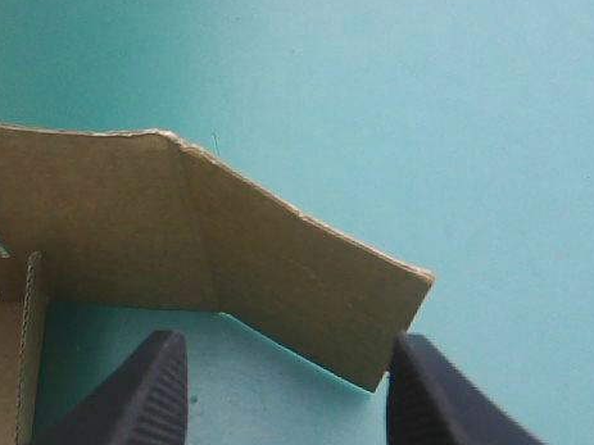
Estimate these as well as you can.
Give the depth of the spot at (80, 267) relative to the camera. 33.0 centimeters
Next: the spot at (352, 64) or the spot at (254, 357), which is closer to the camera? the spot at (254, 357)
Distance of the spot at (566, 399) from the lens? 36.3 centimeters
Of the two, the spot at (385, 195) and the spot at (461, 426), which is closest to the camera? the spot at (461, 426)
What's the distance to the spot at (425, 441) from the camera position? 9.8 centimeters
